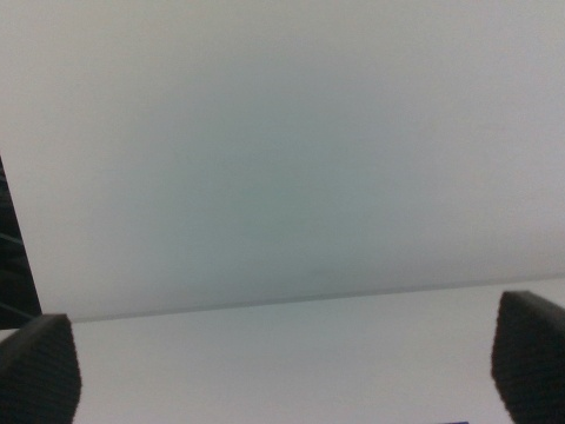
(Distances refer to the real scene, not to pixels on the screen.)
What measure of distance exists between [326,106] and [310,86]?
0.029 m

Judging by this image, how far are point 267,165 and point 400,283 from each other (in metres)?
0.228

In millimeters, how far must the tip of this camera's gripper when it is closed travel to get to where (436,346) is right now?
437

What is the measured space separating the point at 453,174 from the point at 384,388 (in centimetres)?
28.4

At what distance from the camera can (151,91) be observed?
0.579 metres

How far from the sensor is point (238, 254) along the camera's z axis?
649 mm

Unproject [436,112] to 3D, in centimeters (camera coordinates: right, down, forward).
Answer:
(17.4, -11.3, 61.0)

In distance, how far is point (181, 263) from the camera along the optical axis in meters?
0.647

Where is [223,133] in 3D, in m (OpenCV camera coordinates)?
(-0.067, -0.089, 0.600)

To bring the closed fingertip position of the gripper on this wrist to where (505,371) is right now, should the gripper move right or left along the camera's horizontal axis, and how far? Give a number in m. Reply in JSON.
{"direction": "right", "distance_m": 0.047}

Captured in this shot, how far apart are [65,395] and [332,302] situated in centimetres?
52.0

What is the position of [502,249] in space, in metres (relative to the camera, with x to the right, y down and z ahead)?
(0.272, 0.046, 0.670)

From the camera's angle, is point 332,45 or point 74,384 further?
point 332,45

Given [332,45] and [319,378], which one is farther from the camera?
[332,45]

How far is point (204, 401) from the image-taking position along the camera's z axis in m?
0.469

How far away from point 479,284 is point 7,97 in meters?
0.598

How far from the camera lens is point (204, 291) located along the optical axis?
661 mm

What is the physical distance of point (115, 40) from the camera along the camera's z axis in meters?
0.560

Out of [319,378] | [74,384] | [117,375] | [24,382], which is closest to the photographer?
[24,382]

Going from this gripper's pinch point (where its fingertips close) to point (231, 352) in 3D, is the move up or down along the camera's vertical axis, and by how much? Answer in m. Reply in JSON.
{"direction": "down", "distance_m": 0.113}

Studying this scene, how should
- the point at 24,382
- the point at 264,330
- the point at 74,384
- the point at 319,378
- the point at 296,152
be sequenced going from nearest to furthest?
the point at 24,382, the point at 74,384, the point at 319,378, the point at 264,330, the point at 296,152

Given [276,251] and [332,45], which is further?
[276,251]

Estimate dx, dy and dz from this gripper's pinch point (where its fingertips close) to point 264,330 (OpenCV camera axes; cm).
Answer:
(-2.0, 9.8, 45.1)

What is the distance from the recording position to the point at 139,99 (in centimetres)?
58.1

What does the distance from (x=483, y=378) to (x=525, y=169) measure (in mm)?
283

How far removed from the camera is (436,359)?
0.497 m

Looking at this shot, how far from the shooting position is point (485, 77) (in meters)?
0.601
